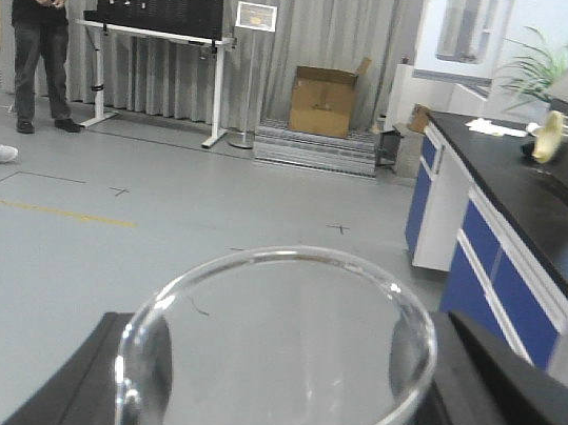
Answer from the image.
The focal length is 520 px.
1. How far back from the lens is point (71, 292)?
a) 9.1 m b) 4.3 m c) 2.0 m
c
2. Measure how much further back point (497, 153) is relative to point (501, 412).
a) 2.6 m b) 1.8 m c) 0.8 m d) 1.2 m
b
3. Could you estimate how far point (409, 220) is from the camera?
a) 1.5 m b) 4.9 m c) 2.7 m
c
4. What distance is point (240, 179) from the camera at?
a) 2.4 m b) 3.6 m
b
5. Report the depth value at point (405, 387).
0.1 m
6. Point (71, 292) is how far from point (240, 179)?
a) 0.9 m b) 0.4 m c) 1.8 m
c
